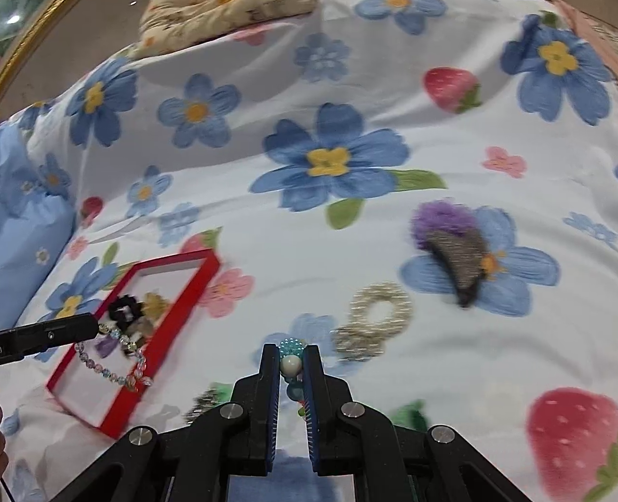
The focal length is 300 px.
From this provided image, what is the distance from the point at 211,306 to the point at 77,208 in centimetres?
69.6

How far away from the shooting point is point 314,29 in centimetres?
46.0

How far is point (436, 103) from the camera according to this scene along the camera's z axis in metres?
0.466

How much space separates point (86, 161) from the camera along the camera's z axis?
1.970 feet

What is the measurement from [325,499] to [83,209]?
2.977 feet

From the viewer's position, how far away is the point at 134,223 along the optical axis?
58.6 cm

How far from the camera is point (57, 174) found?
0.632 m

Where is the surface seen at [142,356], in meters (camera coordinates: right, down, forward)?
(-0.176, 0.110, 0.266)

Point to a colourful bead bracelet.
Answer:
[292,363]

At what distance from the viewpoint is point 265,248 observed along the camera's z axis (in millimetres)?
397

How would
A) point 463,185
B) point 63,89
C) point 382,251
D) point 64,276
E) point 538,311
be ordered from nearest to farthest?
point 538,311
point 382,251
point 463,185
point 64,276
point 63,89

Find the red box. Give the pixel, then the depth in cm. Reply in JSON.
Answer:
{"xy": [166, 331], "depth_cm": 30.3}

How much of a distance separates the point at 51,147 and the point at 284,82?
697 millimetres

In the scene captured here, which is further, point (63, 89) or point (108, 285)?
point (63, 89)

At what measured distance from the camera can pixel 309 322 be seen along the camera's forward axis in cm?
28.6

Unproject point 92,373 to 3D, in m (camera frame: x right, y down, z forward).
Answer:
(-0.305, 0.169, 0.310)

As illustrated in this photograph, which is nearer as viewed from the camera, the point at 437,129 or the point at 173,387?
the point at 173,387

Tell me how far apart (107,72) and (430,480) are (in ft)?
2.742

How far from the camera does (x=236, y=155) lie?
1.888 feet

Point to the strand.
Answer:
[115,370]
